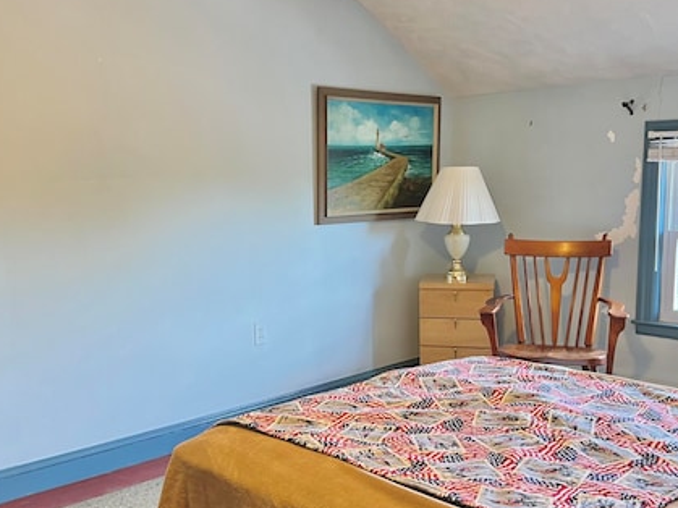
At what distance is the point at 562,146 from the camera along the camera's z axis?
428cm

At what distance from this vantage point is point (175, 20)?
11.0ft

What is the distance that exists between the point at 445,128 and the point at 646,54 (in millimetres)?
1355

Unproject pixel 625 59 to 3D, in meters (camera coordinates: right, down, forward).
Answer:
(1.47, -1.00, 3.82)

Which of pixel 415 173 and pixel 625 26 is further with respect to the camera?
pixel 415 173

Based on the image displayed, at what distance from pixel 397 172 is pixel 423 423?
2611mm

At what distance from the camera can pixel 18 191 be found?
2.91 m

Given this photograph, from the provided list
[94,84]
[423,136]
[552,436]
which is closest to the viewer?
[552,436]

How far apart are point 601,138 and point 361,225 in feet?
4.63

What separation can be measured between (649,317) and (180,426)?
2.53 meters

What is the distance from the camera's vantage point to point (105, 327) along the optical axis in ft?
10.5

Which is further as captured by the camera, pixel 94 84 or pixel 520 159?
pixel 520 159

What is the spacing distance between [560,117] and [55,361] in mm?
3029

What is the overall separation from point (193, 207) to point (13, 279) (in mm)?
893

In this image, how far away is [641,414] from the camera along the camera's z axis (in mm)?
2085

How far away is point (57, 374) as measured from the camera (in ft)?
10.1

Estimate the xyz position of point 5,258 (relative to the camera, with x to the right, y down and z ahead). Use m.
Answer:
(-1.34, 0.02, 2.89)

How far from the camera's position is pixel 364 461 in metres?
1.70

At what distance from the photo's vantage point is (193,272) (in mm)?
3499

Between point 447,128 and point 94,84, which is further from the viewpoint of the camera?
point 447,128

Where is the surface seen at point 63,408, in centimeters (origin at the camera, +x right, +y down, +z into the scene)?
(-118, 66, 311)

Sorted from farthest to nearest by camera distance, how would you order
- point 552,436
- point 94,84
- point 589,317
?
point 589,317 → point 94,84 → point 552,436

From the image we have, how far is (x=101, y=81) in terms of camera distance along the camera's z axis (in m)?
3.12
